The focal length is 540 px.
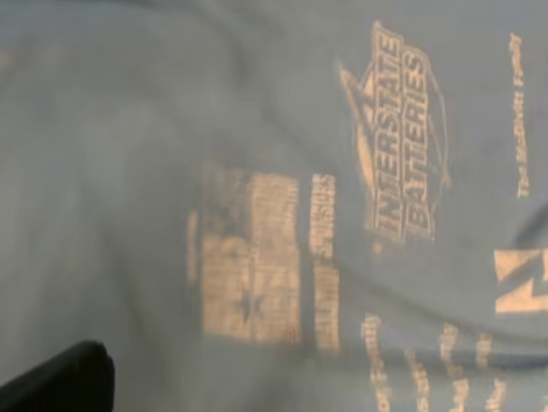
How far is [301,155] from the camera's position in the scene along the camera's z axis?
0.944ft

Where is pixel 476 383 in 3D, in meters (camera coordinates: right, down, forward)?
(0.112, 0.098, 0.286)

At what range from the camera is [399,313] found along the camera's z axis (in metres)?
0.286

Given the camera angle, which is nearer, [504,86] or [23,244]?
[23,244]

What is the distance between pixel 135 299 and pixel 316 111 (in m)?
0.134

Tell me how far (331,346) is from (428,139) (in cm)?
12.6

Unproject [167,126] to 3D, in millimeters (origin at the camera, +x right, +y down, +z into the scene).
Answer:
(-54, -41, 283)

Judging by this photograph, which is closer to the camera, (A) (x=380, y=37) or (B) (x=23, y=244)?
(B) (x=23, y=244)

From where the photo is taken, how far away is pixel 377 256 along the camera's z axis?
11.30 inches

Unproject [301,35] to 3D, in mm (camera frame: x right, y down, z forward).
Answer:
(16, -94, 293)

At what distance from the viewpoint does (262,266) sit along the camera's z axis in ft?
0.925

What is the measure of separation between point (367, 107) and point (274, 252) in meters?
0.095

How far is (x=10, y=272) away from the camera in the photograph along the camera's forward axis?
0.273m

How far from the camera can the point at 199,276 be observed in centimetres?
27.9

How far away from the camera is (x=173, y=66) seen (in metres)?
0.286

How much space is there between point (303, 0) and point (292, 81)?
47mm

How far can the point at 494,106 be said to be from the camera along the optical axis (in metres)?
0.299

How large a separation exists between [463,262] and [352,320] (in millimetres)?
70

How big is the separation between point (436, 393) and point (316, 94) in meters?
0.174

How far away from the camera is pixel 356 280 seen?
0.936ft
